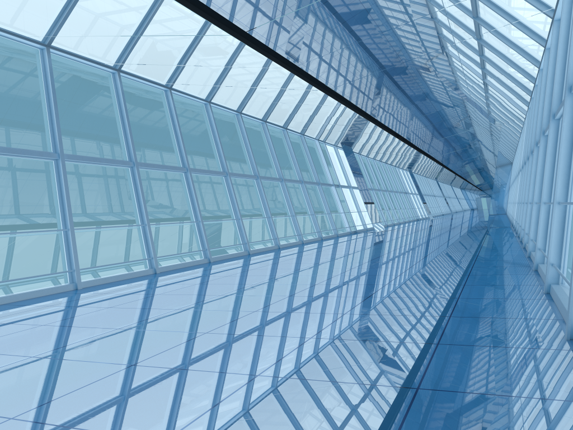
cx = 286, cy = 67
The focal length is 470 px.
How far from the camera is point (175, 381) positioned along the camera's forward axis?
3.03 m

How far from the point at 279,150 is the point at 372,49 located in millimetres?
31645

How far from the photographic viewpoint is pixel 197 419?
242cm

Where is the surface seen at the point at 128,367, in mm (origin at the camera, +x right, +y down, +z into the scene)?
(-1123, 2136, 3378)

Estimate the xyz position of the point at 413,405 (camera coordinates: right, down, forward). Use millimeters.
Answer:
(659, 1747, 2452)

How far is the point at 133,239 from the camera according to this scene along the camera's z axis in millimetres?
42653

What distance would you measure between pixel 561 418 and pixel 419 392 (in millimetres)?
697

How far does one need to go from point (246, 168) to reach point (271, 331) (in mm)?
34867

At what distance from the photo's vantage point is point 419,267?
8110 mm

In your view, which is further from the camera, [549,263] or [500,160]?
[500,160]

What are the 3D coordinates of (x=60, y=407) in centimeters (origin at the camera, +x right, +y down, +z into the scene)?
(-128, 193, 268)

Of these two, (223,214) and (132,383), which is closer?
(132,383)

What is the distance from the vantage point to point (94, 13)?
679 cm

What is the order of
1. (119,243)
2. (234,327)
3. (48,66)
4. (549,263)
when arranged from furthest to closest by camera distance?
1. (119,243)
2. (48,66)
3. (549,263)
4. (234,327)

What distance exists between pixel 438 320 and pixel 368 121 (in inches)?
409

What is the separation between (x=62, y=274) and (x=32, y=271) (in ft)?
12.0

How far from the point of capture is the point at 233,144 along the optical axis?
40496 millimetres

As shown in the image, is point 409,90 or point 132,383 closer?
point 132,383

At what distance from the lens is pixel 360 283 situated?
6.71 metres

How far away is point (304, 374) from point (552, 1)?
8.07 metres

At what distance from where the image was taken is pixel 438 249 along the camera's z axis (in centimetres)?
1132

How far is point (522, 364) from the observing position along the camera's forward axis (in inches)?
117

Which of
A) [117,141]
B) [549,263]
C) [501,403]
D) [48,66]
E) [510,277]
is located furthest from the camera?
[117,141]
